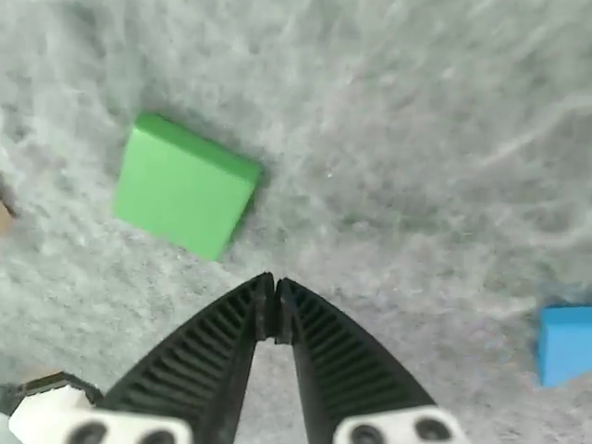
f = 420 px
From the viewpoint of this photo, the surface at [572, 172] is 107 millimeters away.
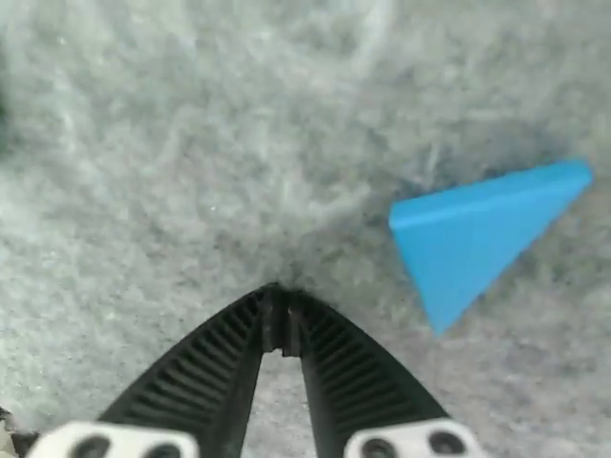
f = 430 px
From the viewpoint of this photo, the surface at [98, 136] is 101 millimeters away.
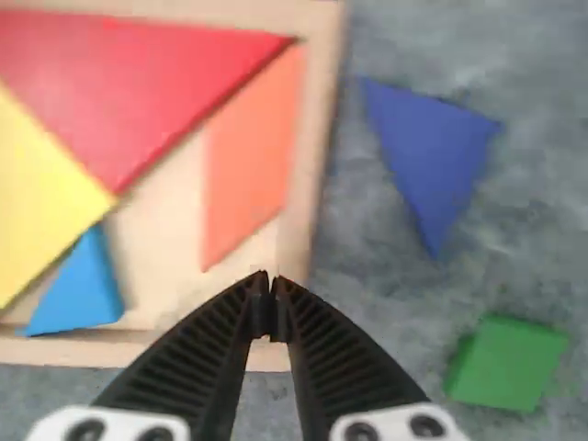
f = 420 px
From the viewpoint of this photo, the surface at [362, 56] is 133 millimeters away.
